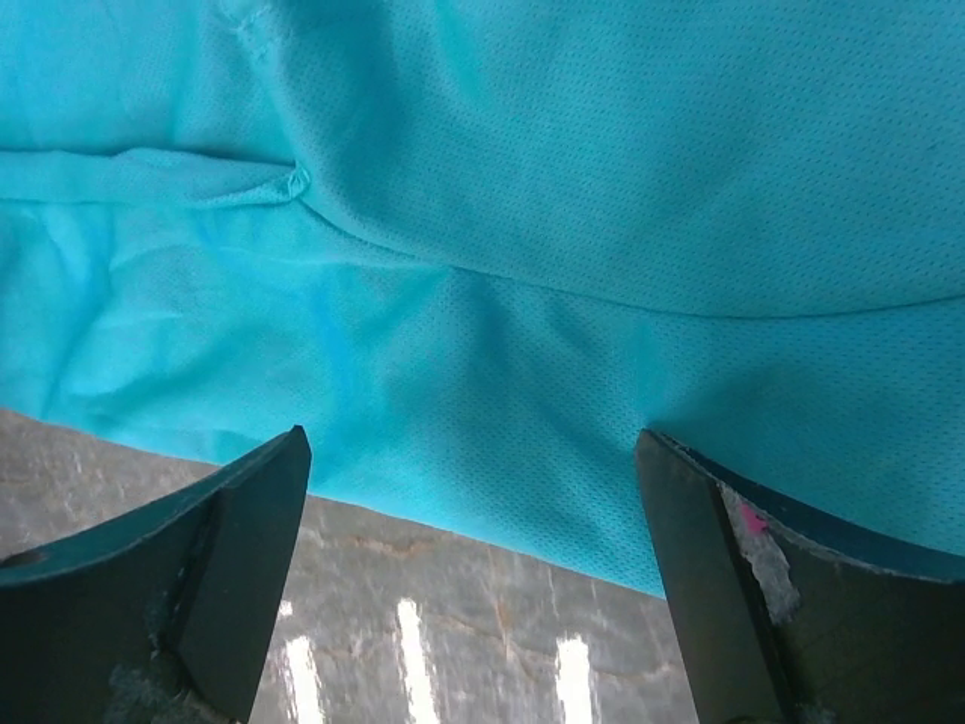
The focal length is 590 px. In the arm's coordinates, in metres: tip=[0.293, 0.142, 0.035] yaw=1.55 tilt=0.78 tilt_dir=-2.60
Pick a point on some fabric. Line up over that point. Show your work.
Fabric: at (477, 240)
Spot straight below the gripper: (495, 429)
Error right in the image ≈ -0.008 m
Error up in the image ≈ 0.051 m
Image right, in the arm's axes = (cos(yaw), sin(yaw)) = (cos(1.55), sin(1.55)) = (0.021, 1.000)
Image up, in the arm's axes = (-sin(yaw), cos(yaw)) = (-1.000, 0.021)
Move = error right * image right + error up * image up = -0.008 * (0.021, 1.000) + 0.051 * (-1.000, 0.021) = (-0.051, -0.007) m
Target = tip + move = (0.293, 0.142) + (-0.051, -0.007) = (0.242, 0.135) m
Length of the move = sqrt((-0.051)^2 + (-0.007)^2) = 0.051 m
Lined up to begin with (within 0.02 m)? 0.051 >= 0.02, so no
